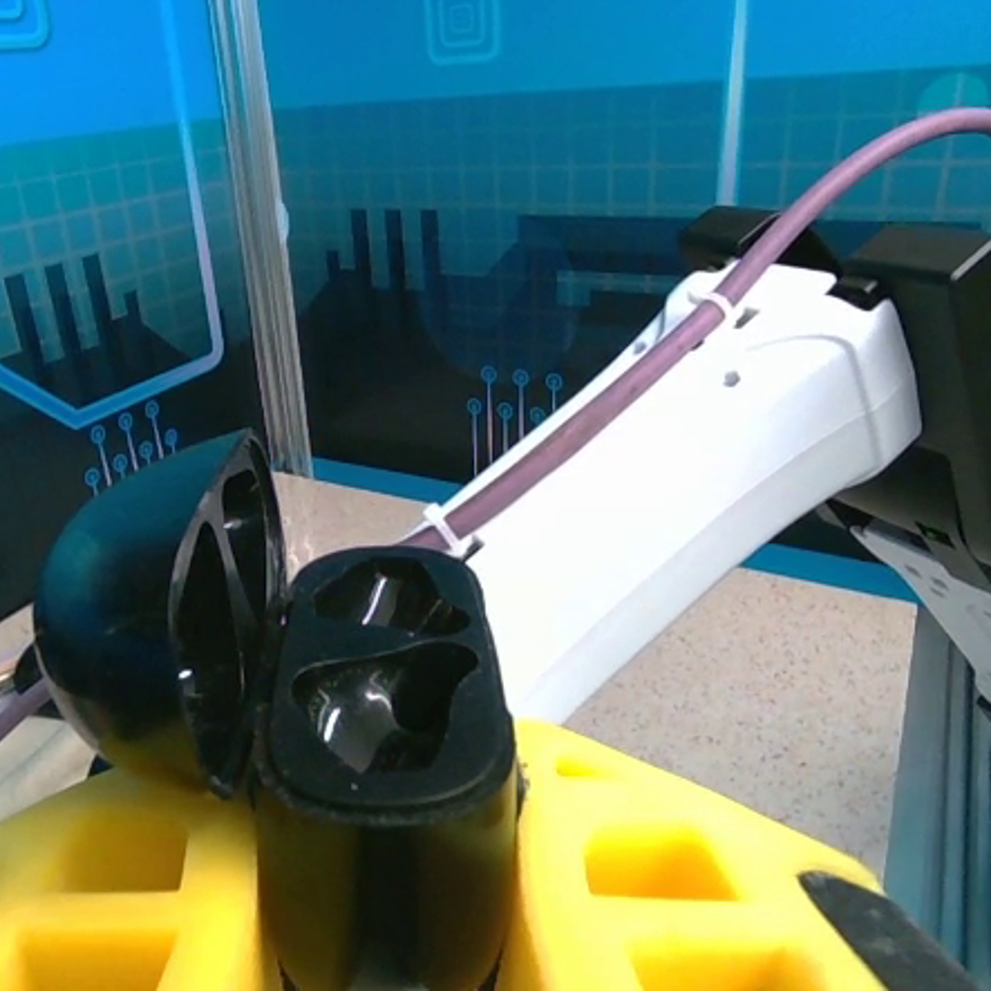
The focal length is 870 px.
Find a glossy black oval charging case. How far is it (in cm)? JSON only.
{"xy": [329, 699], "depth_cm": 7.2}
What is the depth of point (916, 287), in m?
0.205
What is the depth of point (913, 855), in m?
0.495
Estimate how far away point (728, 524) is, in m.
0.219
